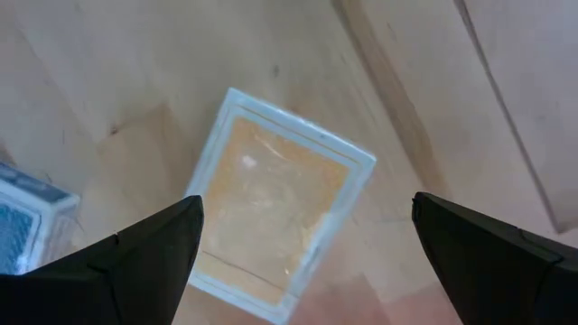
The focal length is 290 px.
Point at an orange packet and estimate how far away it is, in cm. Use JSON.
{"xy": [275, 225], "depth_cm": 15.8}
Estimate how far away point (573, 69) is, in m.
0.128
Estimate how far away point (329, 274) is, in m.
0.162
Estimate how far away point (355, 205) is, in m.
0.151
